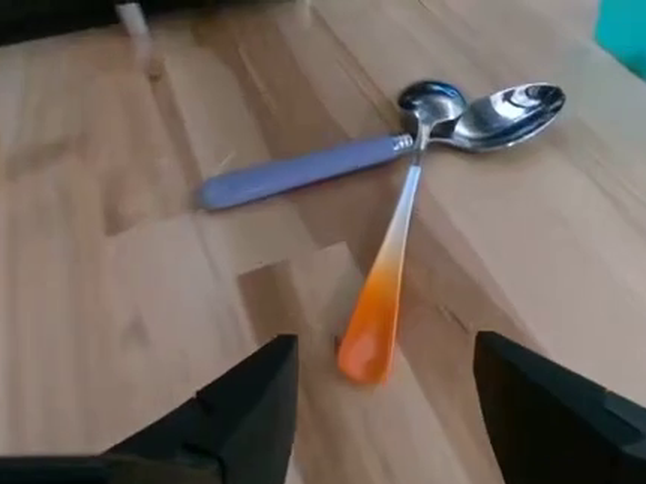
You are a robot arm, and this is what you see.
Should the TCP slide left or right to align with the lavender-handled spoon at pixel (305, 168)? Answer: Looks like left.
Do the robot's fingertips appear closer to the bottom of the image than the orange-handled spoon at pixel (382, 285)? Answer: Yes.
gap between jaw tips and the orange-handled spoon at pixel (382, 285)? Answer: Close to 2.5in.
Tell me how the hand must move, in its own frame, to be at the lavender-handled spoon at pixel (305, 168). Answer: Shift 1.1in left, 0.9in up and 4.5in forward.
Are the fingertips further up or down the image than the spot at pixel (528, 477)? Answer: The fingertips are further up in the image.
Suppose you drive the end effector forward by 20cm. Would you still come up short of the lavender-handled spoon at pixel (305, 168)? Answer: No.
